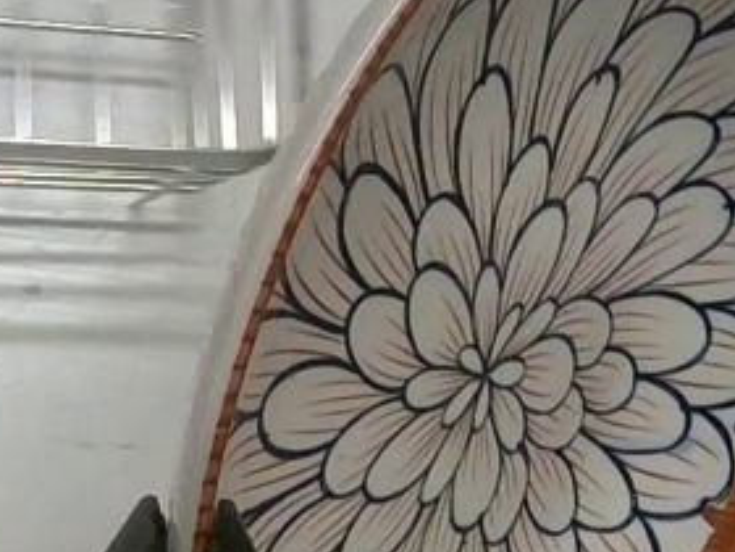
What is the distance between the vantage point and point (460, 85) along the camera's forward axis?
0.614 ft

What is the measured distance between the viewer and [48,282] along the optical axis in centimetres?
39.6

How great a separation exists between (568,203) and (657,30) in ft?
0.118

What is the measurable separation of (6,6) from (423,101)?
0.294 metres

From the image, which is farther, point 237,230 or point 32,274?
point 237,230

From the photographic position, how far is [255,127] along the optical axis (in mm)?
447

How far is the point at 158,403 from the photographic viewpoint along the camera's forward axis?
0.402 metres

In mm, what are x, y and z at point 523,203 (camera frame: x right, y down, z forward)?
(30, -14, 211)

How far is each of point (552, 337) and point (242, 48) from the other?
10.59 inches

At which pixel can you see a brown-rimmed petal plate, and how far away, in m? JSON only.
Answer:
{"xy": [549, 293], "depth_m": 0.223}

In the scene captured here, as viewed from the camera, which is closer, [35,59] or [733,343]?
[733,343]

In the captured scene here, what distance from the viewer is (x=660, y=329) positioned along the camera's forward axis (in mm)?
241

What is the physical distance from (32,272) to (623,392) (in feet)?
0.803

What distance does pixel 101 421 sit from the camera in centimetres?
39.1

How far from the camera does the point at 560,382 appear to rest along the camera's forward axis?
231 mm

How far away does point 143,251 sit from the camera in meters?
0.414

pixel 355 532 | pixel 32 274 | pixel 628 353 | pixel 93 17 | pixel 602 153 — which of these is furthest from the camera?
pixel 93 17

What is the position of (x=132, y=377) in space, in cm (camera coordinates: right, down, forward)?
(-9.3, 4.0, 40.0)
